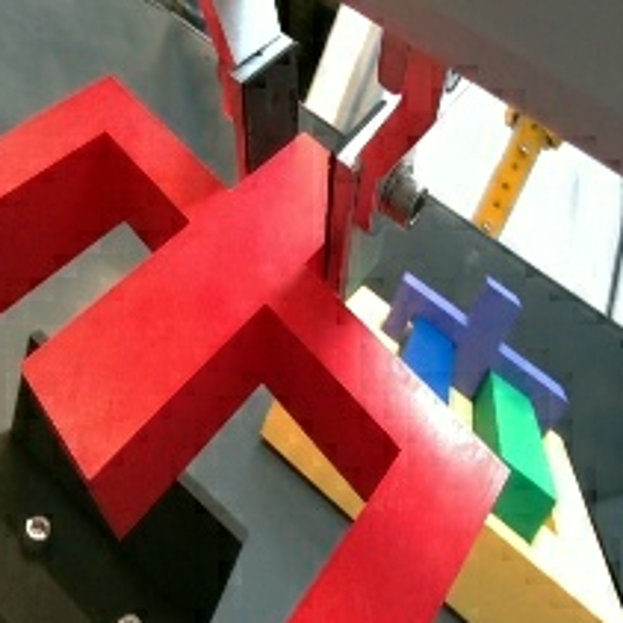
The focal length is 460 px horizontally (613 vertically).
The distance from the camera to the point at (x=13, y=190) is 127 millimetres.
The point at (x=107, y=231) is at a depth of 161 millimetres.
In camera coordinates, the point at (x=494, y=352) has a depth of 411 millimetres.
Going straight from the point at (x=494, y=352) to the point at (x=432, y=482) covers 338 millimetres.
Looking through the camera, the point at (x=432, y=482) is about 100 millimetres away.
